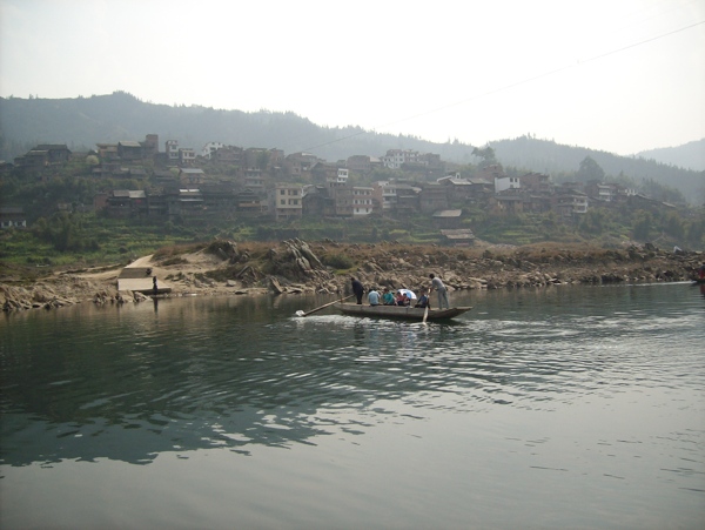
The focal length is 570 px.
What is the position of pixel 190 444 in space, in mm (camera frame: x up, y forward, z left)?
(-3755, 11828, 3375)

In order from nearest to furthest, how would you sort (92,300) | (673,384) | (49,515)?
(49,515)
(673,384)
(92,300)

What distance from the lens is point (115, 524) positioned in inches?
344

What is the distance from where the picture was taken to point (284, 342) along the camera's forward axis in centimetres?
2416

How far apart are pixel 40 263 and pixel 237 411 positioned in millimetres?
62177

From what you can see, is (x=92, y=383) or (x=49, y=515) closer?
(x=49, y=515)

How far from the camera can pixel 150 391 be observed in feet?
53.4

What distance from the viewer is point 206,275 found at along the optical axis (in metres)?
55.9

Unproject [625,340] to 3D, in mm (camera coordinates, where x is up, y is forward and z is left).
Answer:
(-2992, 22531, -10869)

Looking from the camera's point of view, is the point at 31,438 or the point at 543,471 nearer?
the point at 543,471

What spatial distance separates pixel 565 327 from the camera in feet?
86.9

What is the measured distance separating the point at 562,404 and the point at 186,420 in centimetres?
910

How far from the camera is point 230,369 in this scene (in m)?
19.0

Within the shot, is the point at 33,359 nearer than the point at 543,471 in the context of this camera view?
No

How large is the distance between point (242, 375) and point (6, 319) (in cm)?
2623

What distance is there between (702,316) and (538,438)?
69.4 ft

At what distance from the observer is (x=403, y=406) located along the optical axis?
14.1m

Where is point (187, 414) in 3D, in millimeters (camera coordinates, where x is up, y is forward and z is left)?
(-3681, 13969, 4072)

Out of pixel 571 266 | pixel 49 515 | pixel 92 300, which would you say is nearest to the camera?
pixel 49 515

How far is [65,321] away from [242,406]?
24049 millimetres

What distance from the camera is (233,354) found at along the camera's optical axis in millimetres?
21781

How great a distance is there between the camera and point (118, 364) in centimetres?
2025

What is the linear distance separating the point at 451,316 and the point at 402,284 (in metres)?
20.5
